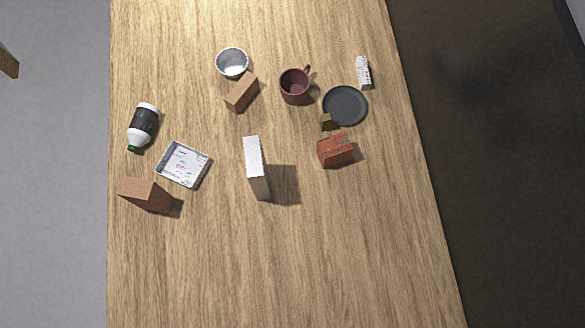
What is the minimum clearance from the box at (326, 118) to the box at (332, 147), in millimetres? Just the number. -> 52
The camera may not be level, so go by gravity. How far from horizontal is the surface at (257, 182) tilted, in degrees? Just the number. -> 90
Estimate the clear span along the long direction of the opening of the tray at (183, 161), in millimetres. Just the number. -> 119
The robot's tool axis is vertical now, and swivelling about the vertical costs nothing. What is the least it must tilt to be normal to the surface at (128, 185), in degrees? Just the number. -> 0
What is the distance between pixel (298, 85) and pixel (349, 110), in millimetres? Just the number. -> 177
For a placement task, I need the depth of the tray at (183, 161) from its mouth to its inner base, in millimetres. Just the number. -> 31
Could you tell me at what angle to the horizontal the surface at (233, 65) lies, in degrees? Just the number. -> 2
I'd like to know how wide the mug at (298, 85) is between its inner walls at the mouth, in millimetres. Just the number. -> 84
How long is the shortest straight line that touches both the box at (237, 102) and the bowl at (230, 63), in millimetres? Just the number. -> 18
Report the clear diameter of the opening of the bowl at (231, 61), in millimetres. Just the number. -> 96
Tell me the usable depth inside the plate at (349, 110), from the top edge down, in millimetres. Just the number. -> 11
